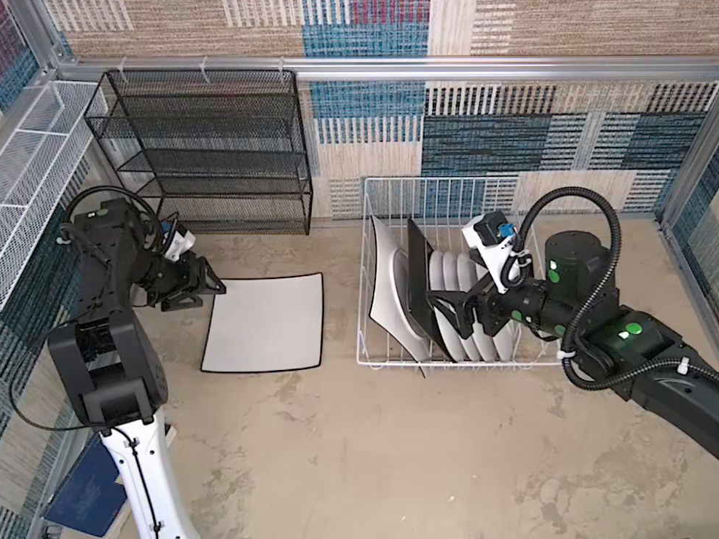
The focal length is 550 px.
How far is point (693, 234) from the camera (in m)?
1.179
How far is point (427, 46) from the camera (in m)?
0.958
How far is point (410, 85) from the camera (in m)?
1.016
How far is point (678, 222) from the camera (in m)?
1.240
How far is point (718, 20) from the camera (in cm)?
92.4
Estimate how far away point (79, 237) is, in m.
0.726
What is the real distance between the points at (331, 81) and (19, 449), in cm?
79.4
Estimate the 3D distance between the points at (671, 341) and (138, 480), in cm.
59.9
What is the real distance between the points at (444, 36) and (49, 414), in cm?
92.1
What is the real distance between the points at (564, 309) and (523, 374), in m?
0.394
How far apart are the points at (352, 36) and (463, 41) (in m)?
0.190
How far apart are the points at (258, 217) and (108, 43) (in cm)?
45.1
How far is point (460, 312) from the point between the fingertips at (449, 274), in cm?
10.4
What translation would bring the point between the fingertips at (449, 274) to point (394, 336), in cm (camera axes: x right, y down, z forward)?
-7.4, 9.5, 9.6
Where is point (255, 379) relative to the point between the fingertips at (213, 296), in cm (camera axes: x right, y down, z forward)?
7.3, 15.0, 0.3
